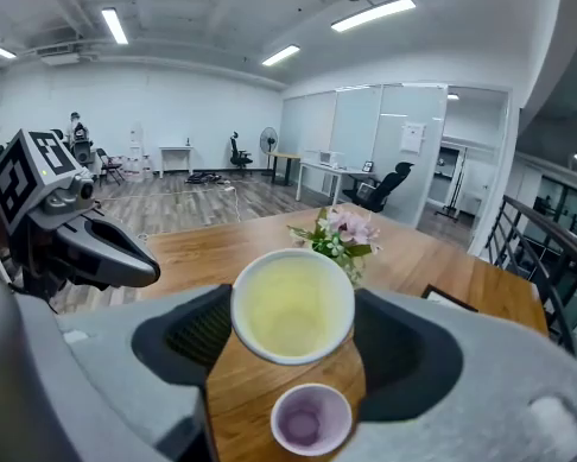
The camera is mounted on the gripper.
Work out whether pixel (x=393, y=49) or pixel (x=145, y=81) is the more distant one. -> pixel (x=145, y=81)
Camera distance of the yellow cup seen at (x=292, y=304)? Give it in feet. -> around 0.4 feet
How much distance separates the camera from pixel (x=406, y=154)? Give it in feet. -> around 8.1 feet
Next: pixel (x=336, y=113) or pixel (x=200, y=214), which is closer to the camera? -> pixel (x=200, y=214)
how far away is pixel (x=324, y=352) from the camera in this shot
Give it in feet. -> around 0.3 feet
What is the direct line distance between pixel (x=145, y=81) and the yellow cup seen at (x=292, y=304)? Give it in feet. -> around 18.3 feet
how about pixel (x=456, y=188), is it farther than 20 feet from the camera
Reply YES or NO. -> NO
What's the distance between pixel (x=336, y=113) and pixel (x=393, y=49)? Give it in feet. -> around 5.8 feet
